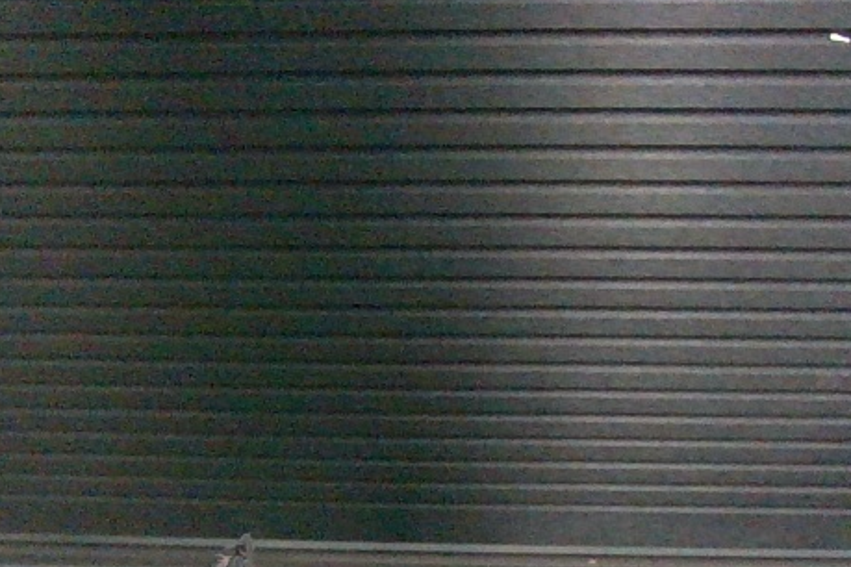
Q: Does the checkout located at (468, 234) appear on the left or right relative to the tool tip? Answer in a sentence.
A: From the hand's current position, the checkout located at (468, 234) is to the left.
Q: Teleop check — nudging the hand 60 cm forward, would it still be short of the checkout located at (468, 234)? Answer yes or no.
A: no
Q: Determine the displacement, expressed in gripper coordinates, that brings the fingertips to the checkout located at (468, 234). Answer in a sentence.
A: The TCP reaches the checkout located at (468, 234) after a tool-frame translation of 2.5 cm left, 9.2 cm down and 41.9 cm forward.
